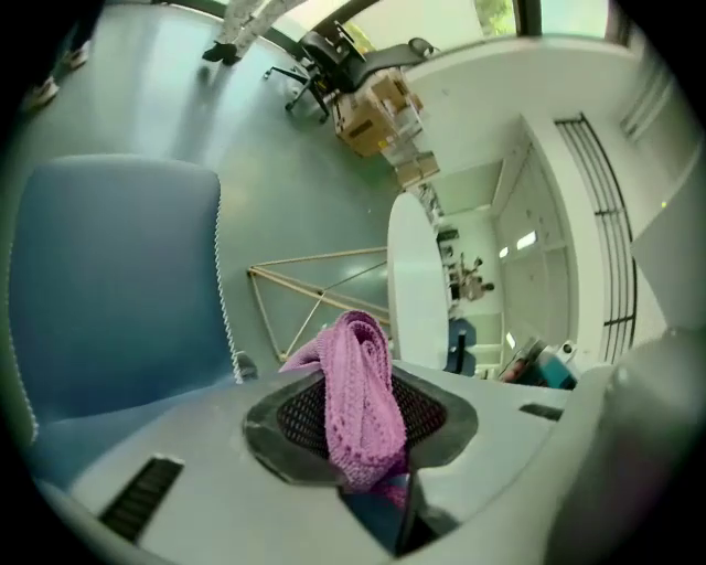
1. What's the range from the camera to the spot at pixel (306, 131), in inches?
40.4 inches
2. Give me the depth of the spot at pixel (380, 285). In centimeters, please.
163.3 centimeters
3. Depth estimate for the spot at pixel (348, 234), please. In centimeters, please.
131.1 centimeters
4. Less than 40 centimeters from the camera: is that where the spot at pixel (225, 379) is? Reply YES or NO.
YES
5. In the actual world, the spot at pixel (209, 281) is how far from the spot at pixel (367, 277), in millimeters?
1279 millimeters
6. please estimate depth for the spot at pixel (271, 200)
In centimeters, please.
79.1 centimeters
